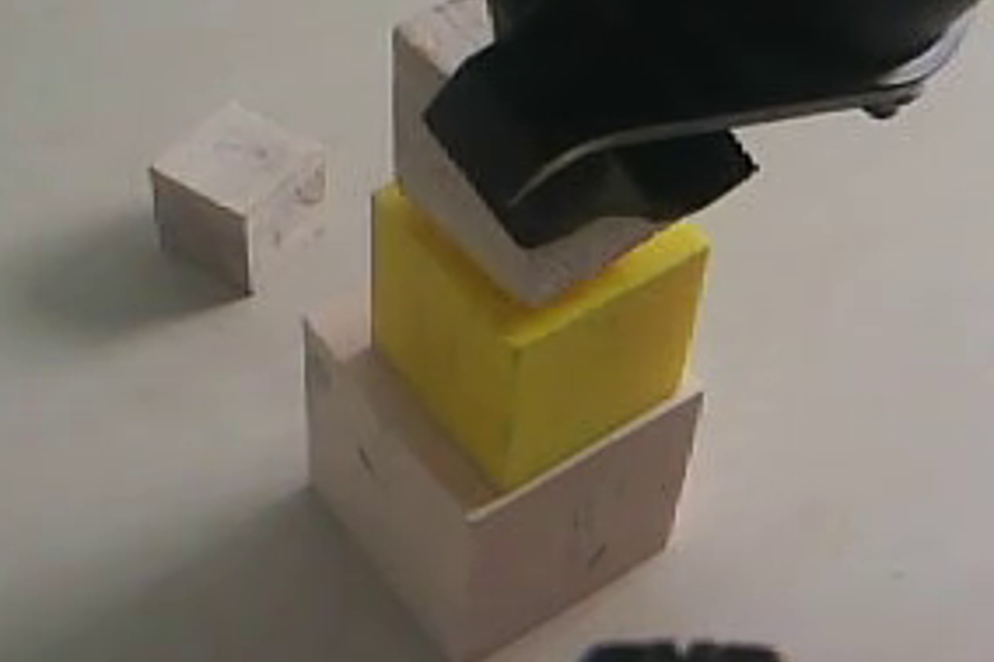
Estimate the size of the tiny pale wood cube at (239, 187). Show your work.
Physical span: about 5.6 cm
Endpoints: (175, 256), (290, 134)
Apparent span = sqrt((290 - 175)^2 + (256 - 134)^2) = 168 px
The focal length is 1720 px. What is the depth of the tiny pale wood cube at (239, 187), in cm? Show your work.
Depth = focal length * physical span / apparent span = 1720 * 5.6 / 168 = 57.3 cm
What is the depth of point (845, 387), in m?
0.576
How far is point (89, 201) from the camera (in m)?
0.589
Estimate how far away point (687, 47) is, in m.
0.322
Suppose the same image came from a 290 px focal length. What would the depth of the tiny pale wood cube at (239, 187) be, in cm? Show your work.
Depth = focal length * physical span / apparent span = 290 * 5.6 / 168 = 9.7 cm
